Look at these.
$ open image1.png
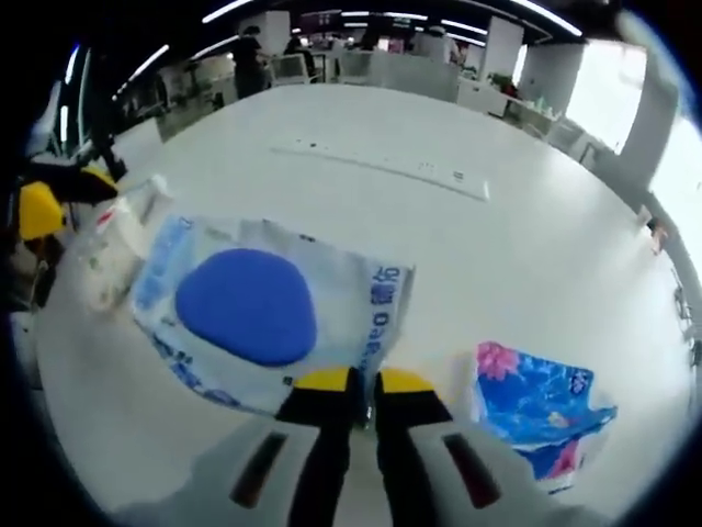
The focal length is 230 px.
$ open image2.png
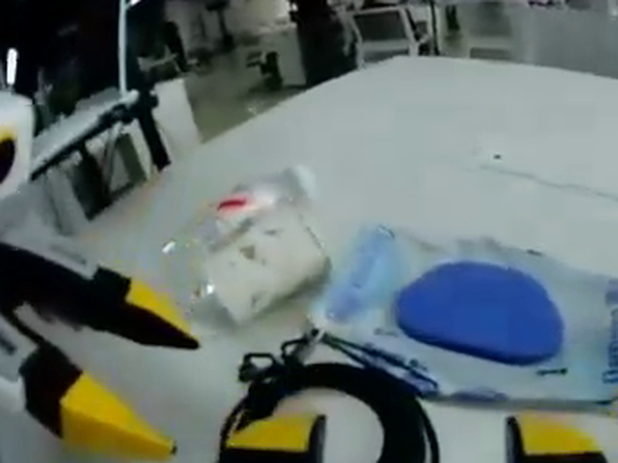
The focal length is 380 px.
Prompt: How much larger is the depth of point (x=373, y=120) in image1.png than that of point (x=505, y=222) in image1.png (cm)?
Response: 15.5 cm

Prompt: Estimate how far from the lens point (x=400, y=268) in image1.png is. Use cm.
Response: 14.5 cm

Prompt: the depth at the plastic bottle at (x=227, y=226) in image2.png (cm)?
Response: 30.7 cm

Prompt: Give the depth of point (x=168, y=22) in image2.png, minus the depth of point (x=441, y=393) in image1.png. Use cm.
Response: 470.0 cm

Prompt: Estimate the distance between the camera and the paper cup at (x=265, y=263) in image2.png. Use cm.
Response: 25.5 cm

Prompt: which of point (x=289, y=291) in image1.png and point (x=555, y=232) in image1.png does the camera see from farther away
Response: point (x=555, y=232) in image1.png

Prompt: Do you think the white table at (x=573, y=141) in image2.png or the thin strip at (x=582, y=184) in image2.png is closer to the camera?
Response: the thin strip

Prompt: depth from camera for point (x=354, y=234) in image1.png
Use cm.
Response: 18.7 cm

